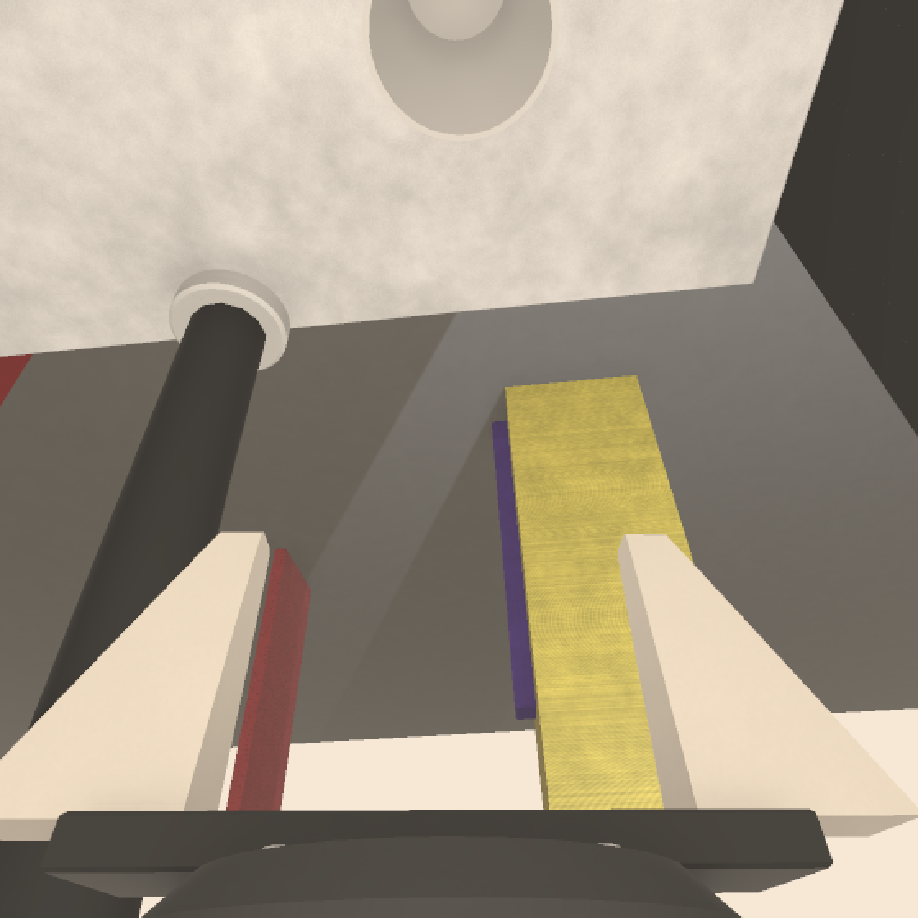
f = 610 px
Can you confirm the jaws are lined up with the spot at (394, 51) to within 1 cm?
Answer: No
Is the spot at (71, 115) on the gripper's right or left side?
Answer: Left
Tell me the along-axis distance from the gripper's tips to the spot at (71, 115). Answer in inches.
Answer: 13.8 in
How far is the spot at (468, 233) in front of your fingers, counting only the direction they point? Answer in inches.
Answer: 14.1 in
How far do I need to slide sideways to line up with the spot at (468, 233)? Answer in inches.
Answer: Right by 0.5 in
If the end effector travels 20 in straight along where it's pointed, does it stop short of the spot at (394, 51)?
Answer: No
